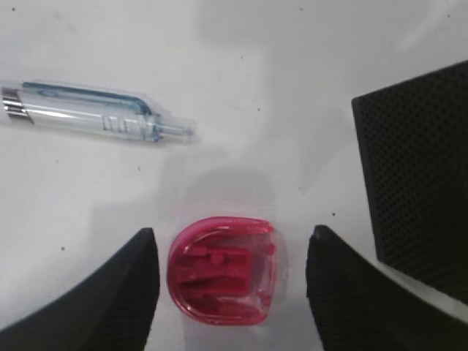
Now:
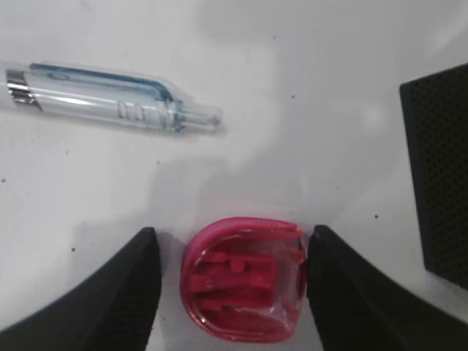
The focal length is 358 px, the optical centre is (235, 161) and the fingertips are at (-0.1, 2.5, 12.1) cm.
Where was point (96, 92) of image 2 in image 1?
[82, 107]
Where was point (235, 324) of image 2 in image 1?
[216, 310]
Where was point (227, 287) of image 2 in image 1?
[208, 278]
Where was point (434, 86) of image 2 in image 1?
[377, 101]
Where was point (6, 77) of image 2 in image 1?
[2, 94]
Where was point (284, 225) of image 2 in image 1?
[258, 223]
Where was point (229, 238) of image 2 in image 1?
[209, 234]
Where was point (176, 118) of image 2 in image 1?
[155, 129]
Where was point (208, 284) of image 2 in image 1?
[190, 275]
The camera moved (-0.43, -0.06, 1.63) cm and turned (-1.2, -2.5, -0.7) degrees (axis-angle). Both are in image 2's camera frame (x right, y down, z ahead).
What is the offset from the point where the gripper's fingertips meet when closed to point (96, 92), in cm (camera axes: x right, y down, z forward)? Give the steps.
Match in image 1: (82, 107)
Lens distortion: small
Corrected for the turn = (82, 107) rotated by (1.2, 2.5, 0.7) degrees = (100, 99)
Shift in y = 99 - 92 = 7 px, too small to triangulate
Depth ≈ 11.2 cm
Right of the camera = (x - centre x) × depth / focal length = (96 - 235) × 11.2 / 358 = -4.3 cm
Down from the camera = (y - centre y) × depth / focal length = (92 - 161) × 11.2 / 358 = -2.2 cm
Offset = (right, down, depth) - fingertips = (-4.3, -2.2, 11.2) - (-0.1, 2.5, 12.1) = (-4.2, -4.7, -0.9) cm
Between the fingers? no
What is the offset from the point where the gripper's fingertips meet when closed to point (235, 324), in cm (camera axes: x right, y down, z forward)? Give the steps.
Match in image 1: (216, 310)
Lens distortion: small
Corrected for the turn = (216, 310) rotated by (1.2, 2.5, 0.7) degrees = (230, 301)
Shift in y = 301 - 324 = -23 px
Pixels from centre = 301 - 161 = 140 px
Depth = (focal length × move down - pixels from centre × move ahead) / shift = (358 × (-0.06) - 140 × 1.63) / (-23) = (-21.48 - 228.2) / (-23) = -249.68 / (-23) = 10.9 cm
Right of the camera = (x - centre x) × depth / focal length = (235 - 235) × 10.9 / 358 = 0.0 cm
Down from the camera = (y - centre y) × depth / focal length = (324 - 161) × 10.9 / 358 = 5.0 cm
Offset = (right, down, depth) - fingertips = (0.0, 5.0, 10.9) - (-0.1, 2.5, 12.1) = (0.1, 2.5, -1.2) cm
Between the fingers? maybe
